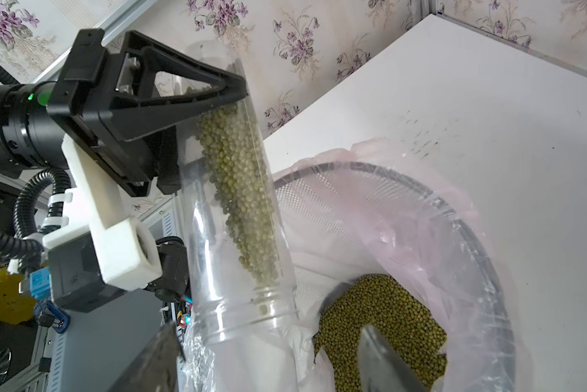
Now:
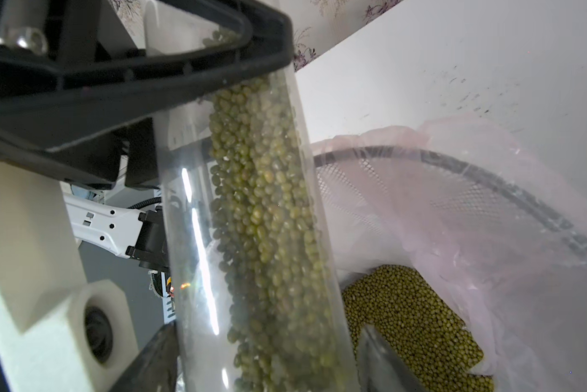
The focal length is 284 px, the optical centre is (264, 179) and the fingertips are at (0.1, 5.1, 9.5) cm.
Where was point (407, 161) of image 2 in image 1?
[343, 170]
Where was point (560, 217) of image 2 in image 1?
[426, 188]
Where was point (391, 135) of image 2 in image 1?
[333, 155]
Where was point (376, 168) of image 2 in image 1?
[328, 179]
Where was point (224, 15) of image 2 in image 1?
[212, 78]
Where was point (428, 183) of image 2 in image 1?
[359, 183]
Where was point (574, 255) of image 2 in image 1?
[436, 209]
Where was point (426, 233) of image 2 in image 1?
[371, 224]
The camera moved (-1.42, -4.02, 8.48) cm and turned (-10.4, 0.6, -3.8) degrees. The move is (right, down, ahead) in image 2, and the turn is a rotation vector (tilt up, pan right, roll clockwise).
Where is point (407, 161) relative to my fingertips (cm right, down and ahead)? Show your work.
Match in image 1: (343, 170)
Lens distortion: small
Without the rotation = (343, 170) rotated by (10.4, -0.6, 3.8) degrees = (344, 123)
Shift in x = 344 - 407 = -63 px
Pixels from centre = 344 - 264 = 80 px
Depth = (focal length × move right - pixels from centre × move ahead) / shift = (284 × (-1.42) - 80 × 8.48) / (-63) = (-403.28 - 678.4) / (-63) = -1081.68 / (-63) = 17.2 cm
Right of the camera = (x - centre x) × depth / focal length = (407 - 264) × 17.2 / 284 = 8.7 cm
Down from the camera = (y - centre y) × depth / focal length = (161 - 179) × 17.2 / 284 = -1.1 cm
From the fingertips = (right, down, depth) - fingertips = (8.7, -1.1, 17.2) - (0.1, 5.1, 9.5) = (8.6, -6.2, 7.7) cm
Between the fingers? no
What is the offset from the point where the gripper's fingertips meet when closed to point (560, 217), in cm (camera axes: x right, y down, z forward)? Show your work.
Match in image 1: (426, 188)
Lens distortion: small
Without the rotation = (426, 188) rotated by (10.4, -0.6, 3.8) degrees = (424, 147)
Shift in x = 424 - 560 = -136 px
Pixels from centre = 424 - 264 = 160 px
Depth = (focal length × move right - pixels from centre × move ahead) / shift = (284 × (-1.42) - 160 × 8.48) / (-136) = (-403.28 - 1356.8) / (-136) = -1760.08 / (-136) = 12.9 cm
Right of the camera = (x - centre x) × depth / focal length = (560 - 264) × 12.9 / 284 = 13.4 cm
Down from the camera = (y - centre y) × depth / focal length = (217 - 179) × 12.9 / 284 = 1.7 cm
From the fingertips = (right, down, depth) - fingertips = (13.4, 1.7, 12.9) - (0.1, 5.1, 9.5) = (13.3, -3.4, 3.4) cm
Between the fingers? no
